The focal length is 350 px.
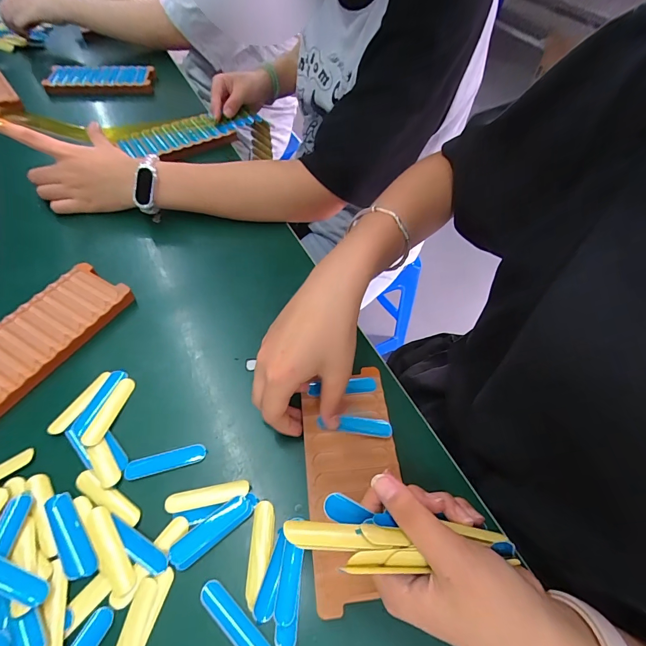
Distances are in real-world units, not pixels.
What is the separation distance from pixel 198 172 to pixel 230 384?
0.266 m

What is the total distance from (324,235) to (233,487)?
50.5 centimetres

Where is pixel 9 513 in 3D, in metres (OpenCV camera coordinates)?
(-0.229, 0.139, 0.256)

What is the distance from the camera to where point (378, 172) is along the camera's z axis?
0.452 metres

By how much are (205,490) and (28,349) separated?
21.3 centimetres

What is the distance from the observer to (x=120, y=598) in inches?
9.40

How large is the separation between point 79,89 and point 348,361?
2.249 ft

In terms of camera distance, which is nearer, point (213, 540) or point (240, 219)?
point (213, 540)

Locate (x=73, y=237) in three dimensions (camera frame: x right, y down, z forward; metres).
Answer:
(-0.303, -0.104, 0.426)

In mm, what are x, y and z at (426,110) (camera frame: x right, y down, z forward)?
(124, -254, 419)

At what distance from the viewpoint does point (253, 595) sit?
0.244 m

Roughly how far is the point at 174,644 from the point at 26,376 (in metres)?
0.246

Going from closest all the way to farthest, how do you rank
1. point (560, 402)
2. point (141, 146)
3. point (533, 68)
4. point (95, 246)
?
point (560, 402)
point (95, 246)
point (141, 146)
point (533, 68)

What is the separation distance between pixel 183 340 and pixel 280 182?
0.709 ft

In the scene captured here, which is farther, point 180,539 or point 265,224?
point 265,224

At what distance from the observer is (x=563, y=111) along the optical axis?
247mm

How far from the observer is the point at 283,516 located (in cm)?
27.4

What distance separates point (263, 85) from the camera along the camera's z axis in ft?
1.947

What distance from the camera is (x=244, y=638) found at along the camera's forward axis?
0.231 m

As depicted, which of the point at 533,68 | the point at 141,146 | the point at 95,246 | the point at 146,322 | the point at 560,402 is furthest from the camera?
the point at 533,68

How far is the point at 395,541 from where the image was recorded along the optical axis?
19.5 centimetres

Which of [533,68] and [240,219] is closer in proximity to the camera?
[240,219]

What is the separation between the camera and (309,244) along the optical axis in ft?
2.304
